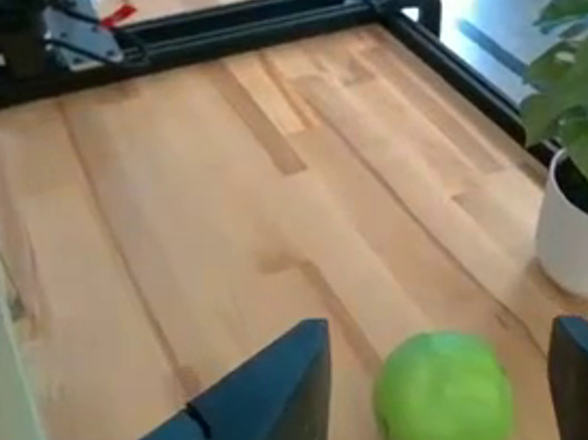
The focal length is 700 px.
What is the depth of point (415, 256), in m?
0.525
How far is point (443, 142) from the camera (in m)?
0.630
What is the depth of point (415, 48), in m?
0.745
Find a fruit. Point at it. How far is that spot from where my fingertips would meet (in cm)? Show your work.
Where the fingertips would meet: at (456, 356), depth ≈ 10.9 cm
Fruit: at (443, 391), depth ≈ 35.7 cm
Forward = object depth − fingertip depth = 35.7 − 10.9 = 24.8 cm
Right of the fingertips ≈ 1.7 cm
Down from the fingertips ≈ 6.0 cm
Straight-line distance = √(forward² + right² + down²) = √(24.8² + 1.7² + 6.0²) = 25.6 cm
